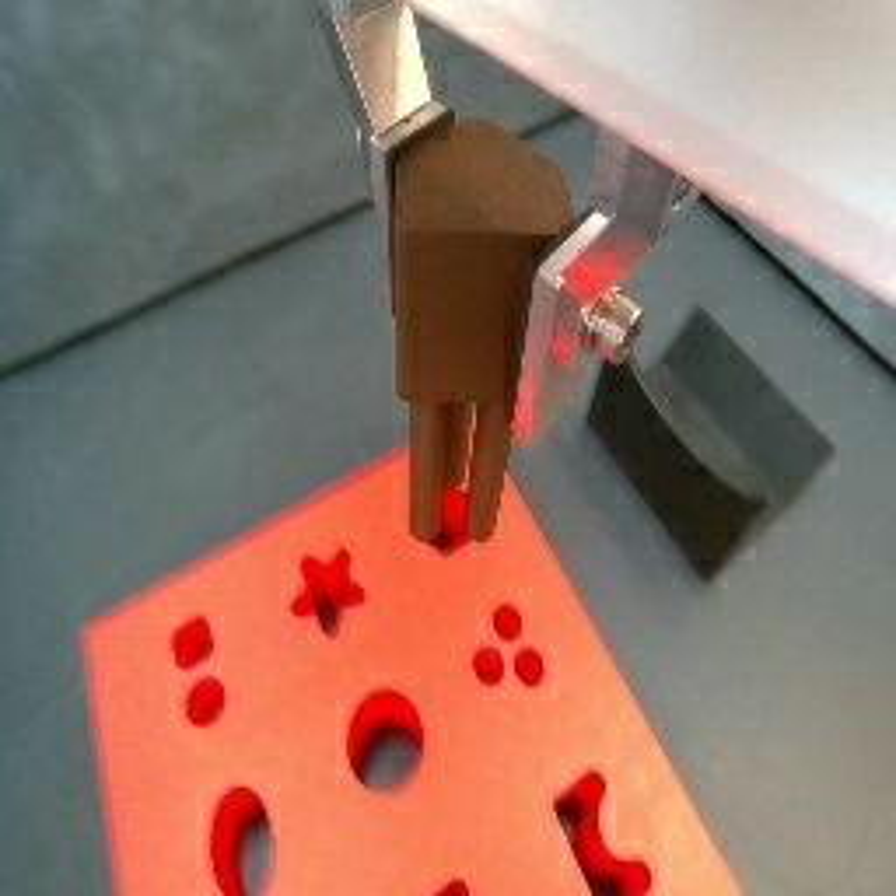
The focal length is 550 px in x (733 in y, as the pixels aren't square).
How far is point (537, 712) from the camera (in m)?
0.261
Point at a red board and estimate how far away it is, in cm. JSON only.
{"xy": [257, 680], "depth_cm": 26.4}
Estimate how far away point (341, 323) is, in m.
0.440
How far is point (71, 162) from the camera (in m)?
0.406
